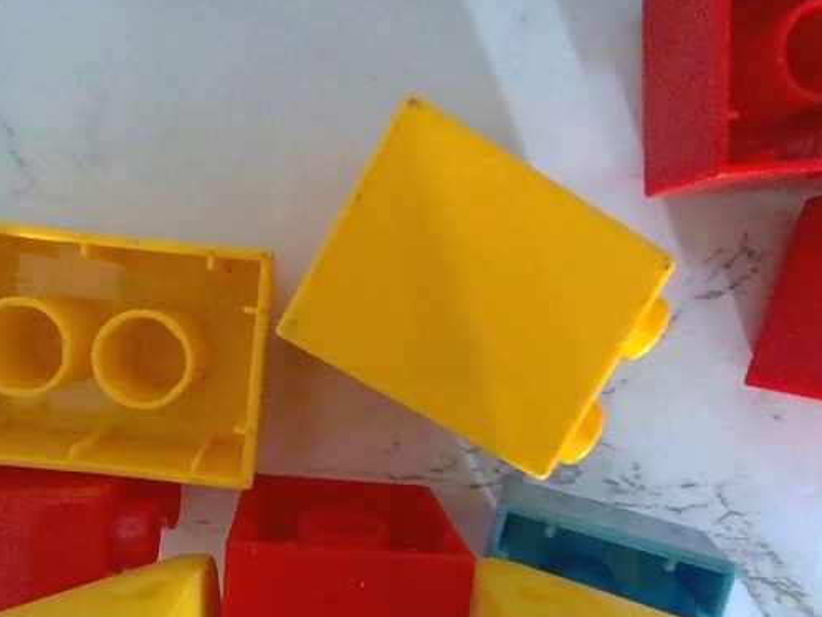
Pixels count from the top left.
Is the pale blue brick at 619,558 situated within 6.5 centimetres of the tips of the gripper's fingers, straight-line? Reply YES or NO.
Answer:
YES
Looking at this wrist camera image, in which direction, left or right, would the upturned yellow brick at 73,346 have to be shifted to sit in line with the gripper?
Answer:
right
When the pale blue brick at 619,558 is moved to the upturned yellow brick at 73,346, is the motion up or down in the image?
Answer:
up
